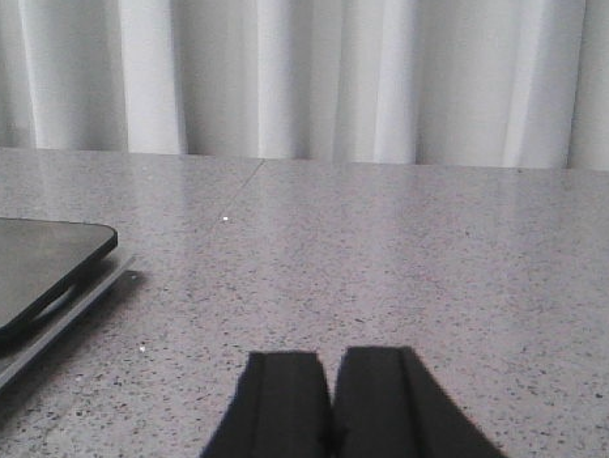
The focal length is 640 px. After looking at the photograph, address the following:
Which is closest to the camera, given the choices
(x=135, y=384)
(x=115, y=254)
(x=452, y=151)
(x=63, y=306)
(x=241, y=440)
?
(x=241, y=440)

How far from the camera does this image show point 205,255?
456mm

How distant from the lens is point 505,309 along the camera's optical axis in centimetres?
38.1

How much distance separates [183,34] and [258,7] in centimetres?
9.1

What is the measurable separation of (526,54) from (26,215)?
49.8 centimetres

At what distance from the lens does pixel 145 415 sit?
283 millimetres

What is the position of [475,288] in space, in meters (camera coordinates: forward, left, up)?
(0.408, -0.108, -0.038)

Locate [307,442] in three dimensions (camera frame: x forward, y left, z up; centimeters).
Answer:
(8.1, 0.0, -2.7)

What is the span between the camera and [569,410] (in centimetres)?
29.0

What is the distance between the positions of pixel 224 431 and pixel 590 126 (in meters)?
0.688

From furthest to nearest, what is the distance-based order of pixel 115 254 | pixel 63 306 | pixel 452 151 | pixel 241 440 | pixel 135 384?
pixel 452 151, pixel 115 254, pixel 63 306, pixel 135 384, pixel 241 440

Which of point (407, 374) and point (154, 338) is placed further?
point (154, 338)

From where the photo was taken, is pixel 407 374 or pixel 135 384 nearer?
pixel 407 374

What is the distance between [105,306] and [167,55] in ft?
1.274

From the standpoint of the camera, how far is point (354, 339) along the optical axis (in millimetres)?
347

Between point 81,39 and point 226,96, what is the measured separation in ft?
0.559

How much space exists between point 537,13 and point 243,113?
1.059 feet

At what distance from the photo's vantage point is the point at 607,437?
10.71 inches

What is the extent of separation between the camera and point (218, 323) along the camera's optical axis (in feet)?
1.187

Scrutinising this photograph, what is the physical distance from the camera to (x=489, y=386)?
1.007ft

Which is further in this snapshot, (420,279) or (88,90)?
(88,90)

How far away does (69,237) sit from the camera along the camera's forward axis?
1.258 ft

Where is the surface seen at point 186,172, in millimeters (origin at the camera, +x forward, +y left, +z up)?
(666, 122, 59)
